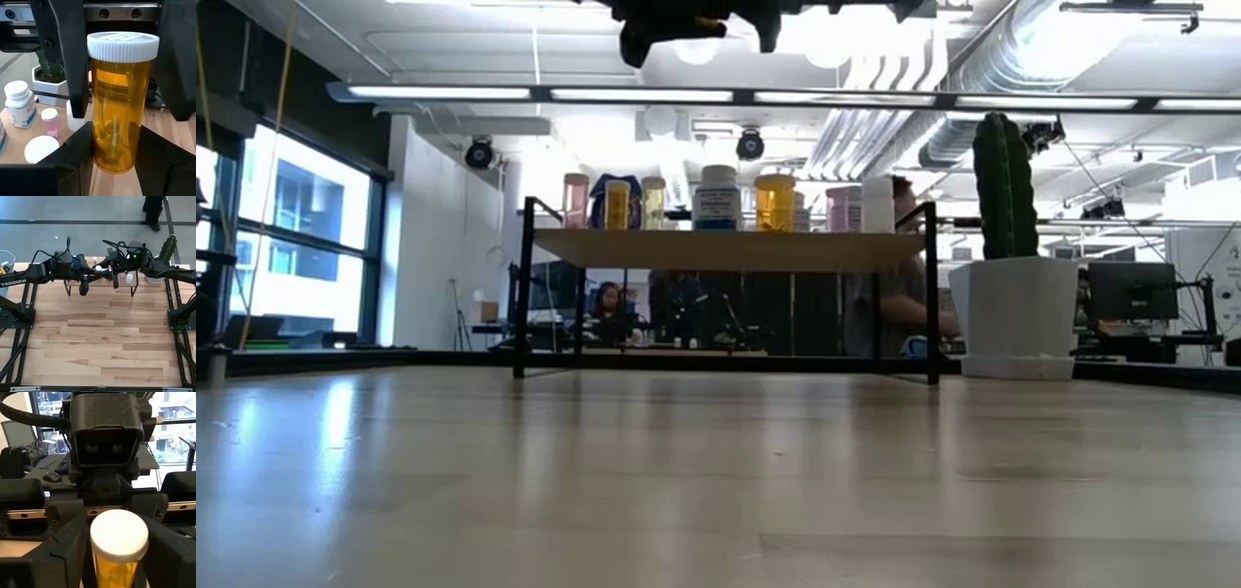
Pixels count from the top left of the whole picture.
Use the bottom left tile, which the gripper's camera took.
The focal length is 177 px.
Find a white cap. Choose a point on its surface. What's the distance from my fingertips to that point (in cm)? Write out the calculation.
Where the fingertips would meet: pixel (113, 519), depth ≈ 10.9 cm
White cap: pixel (119, 536), depth ≈ 7.6 cm
Ahead = object depth − fingertip depth = 7.6 − 10.9 = -3.3 cm
Right of the fingertips ≈ 0.0 cm
Down from the fingertips ≈ 0.2 cm
Total distance = √(ahead² + right² + down²) = √((-3.3)² + 0.0² + 0.2²) = 3.3 cm
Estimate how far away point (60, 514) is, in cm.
13.1
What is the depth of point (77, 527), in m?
0.084
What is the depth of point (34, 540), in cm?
65.3
